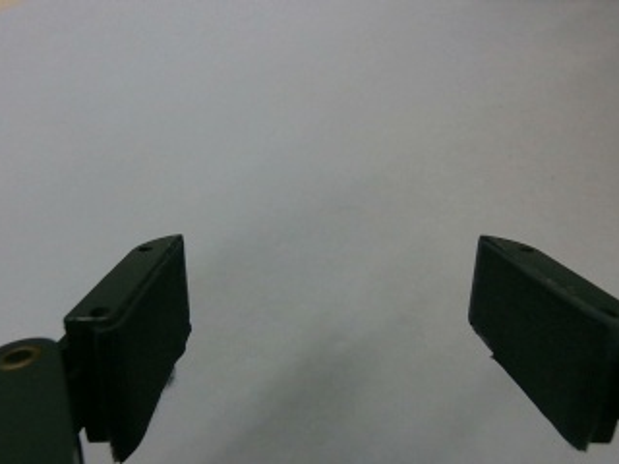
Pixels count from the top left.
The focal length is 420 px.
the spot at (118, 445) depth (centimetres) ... 7
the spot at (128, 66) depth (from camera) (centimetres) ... 25
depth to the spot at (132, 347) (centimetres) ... 7
